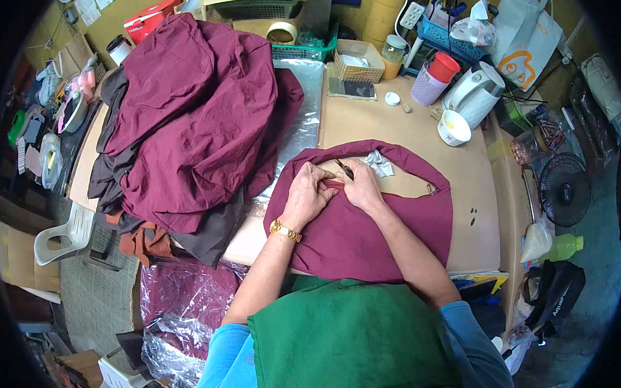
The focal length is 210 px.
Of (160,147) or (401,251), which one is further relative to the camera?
(401,251)

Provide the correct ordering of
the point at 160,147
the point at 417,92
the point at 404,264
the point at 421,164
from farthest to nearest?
the point at 417,92, the point at 421,164, the point at 404,264, the point at 160,147

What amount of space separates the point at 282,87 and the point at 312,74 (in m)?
0.179

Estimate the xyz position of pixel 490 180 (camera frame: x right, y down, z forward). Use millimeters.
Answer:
(548, -41, 469)

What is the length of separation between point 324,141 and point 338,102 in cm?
12.6

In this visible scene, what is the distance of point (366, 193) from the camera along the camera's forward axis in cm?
36.7

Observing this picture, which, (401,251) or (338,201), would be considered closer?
(401,251)

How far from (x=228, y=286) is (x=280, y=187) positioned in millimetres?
293

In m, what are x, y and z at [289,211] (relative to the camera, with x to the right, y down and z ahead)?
(-0.036, 0.032, 0.373)

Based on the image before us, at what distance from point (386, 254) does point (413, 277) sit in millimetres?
76

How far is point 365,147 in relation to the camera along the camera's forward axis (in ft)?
1.387

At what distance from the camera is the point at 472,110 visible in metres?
0.443

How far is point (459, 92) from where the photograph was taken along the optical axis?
0.413m

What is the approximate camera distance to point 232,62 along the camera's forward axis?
0.331 meters

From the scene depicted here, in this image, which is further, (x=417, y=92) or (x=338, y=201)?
(x=417, y=92)

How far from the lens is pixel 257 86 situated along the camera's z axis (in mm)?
344

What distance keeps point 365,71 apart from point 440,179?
13.48 inches

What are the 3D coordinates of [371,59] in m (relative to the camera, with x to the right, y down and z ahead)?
(0.190, -0.419, 0.542)

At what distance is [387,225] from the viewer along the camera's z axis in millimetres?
355

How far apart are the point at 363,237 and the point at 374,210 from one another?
0.069 m

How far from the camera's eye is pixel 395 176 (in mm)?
455

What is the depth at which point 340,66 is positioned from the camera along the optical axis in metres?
0.496

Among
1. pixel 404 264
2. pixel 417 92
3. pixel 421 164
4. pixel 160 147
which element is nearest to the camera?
pixel 160 147
